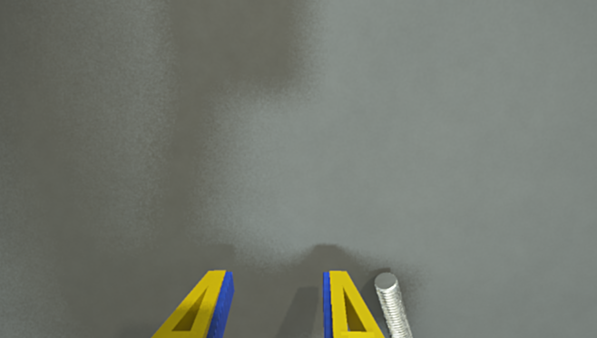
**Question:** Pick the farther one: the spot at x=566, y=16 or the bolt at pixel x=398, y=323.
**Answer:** The bolt at pixel x=398, y=323

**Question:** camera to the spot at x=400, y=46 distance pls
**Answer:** 8.9 cm

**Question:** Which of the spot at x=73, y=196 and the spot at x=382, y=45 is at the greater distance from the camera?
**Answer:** The spot at x=73, y=196

